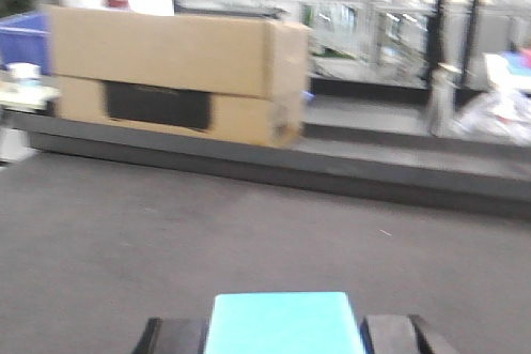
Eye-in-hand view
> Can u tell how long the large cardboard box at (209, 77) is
about 1.7 feet
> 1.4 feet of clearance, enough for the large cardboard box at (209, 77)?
yep
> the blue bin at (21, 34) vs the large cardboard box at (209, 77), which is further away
the blue bin
